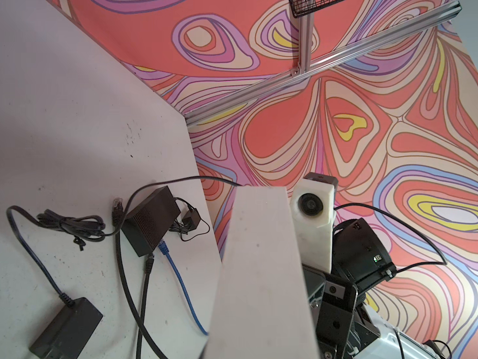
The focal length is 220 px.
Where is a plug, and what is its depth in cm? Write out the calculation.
Pixel: (58, 346)
Opposite edges: (47, 326), (80, 353)
Size in the image = √((80 − 47)² + (353 − 326)²) = 43 px
Physical size ≈ 4.2 cm
Distance = focal length × physical size / size in the image = 220 × 4.2 / 43 = 21.5 cm
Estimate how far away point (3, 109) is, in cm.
24.7
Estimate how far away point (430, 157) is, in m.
0.677
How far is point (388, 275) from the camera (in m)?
0.252
